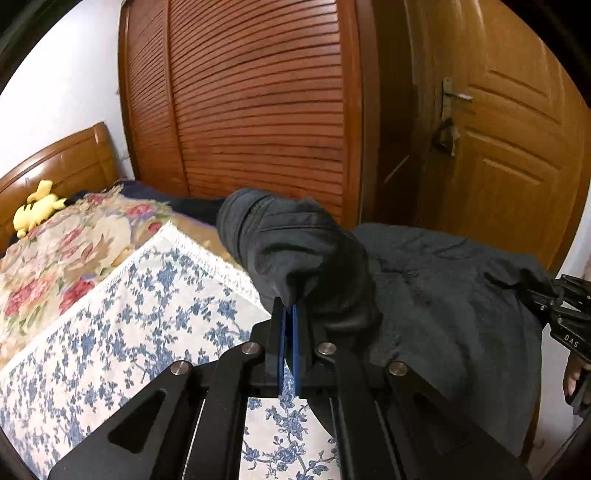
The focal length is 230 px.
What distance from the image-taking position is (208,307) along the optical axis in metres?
0.336

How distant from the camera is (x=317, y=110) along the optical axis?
0.390 m

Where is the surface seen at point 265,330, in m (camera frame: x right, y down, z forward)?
(-0.011, 0.035, 0.094)

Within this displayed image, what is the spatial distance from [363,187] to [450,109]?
0.595 meters

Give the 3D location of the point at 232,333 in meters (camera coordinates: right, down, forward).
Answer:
(-0.080, 0.119, 0.297)

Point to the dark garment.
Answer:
(443, 295)

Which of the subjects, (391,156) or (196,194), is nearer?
(391,156)

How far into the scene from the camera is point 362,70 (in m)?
0.298

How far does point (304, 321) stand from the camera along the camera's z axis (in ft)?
0.323

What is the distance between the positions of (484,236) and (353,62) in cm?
86.7

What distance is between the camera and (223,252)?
0.419 meters

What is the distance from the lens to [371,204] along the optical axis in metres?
0.472

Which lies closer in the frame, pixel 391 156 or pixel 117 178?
pixel 391 156

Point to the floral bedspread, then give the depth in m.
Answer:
(129, 314), 0.333 m

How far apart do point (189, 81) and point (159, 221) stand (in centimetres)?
45.3

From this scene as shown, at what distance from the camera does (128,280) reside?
15.82 inches

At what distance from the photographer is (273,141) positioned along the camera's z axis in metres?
0.488

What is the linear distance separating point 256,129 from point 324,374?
54.8 cm

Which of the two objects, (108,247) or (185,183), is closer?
(108,247)
